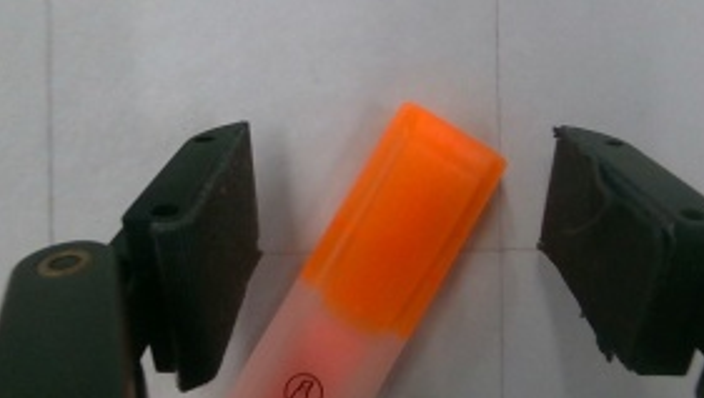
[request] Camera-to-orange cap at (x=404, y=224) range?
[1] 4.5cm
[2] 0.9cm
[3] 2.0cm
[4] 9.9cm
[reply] 4
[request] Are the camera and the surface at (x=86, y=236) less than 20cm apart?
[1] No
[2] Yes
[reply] 2
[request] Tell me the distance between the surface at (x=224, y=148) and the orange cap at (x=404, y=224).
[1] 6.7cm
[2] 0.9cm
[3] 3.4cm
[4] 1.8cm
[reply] 3
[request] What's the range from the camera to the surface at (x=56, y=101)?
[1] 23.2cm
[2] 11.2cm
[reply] 2
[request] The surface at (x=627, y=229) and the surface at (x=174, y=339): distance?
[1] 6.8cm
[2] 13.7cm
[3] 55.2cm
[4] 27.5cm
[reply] 1
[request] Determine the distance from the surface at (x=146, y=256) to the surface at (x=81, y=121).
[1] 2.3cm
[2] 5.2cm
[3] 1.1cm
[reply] 2
